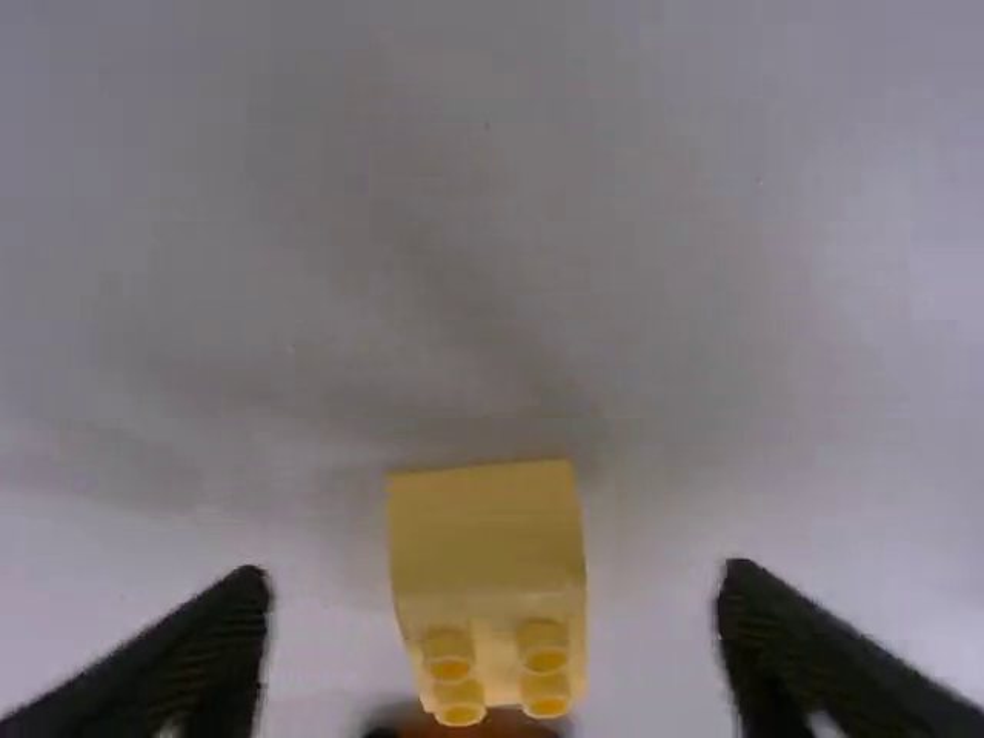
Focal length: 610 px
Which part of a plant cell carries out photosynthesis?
The chloroplast
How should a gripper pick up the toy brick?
Grip it firmly by two opposite flat sides, keeping clear of the studs.
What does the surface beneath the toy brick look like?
It is a plain, pale greyish-white surface with soft shadows on it.
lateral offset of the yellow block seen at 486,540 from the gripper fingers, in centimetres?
Left: 0.2 cm.
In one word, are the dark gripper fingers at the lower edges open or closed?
Open
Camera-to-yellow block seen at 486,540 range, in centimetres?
Roughly 9.5 cm.
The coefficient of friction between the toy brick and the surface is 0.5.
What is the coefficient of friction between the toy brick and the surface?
0.5
